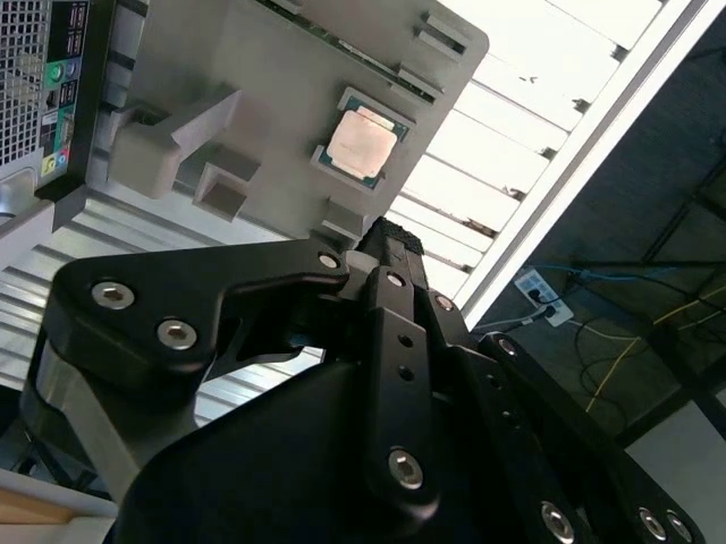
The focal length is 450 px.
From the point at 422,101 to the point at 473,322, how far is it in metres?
0.221

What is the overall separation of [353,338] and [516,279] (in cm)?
134.0

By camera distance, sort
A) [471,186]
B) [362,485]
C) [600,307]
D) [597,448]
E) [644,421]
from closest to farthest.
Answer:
[362,485] < [597,448] < [471,186] < [600,307] < [644,421]

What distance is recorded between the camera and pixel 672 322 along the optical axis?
1.406 m

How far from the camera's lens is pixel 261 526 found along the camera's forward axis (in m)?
0.056

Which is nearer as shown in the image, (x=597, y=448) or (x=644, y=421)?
(x=597, y=448)

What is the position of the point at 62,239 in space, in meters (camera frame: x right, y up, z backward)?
(-0.274, 0.027, -0.409)

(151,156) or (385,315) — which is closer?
(385,315)

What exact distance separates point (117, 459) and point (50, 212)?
13.11 inches

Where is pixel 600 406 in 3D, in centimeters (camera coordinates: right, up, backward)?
(88.3, -50.8, -164.4)

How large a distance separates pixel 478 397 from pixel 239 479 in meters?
0.050

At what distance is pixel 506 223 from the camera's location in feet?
1.261

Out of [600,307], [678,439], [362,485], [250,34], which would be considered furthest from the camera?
[678,439]

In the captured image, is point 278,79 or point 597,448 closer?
point 597,448

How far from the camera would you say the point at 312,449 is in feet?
0.229

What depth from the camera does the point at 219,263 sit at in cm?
9.4

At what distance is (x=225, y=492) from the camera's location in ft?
0.187

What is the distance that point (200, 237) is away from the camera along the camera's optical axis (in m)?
0.404

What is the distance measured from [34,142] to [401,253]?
0.944 ft

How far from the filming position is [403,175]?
0.357 metres

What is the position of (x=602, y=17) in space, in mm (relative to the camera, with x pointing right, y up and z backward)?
(164, 170, -301)

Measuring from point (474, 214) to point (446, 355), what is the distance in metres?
0.290

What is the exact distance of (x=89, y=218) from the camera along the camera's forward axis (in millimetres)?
397
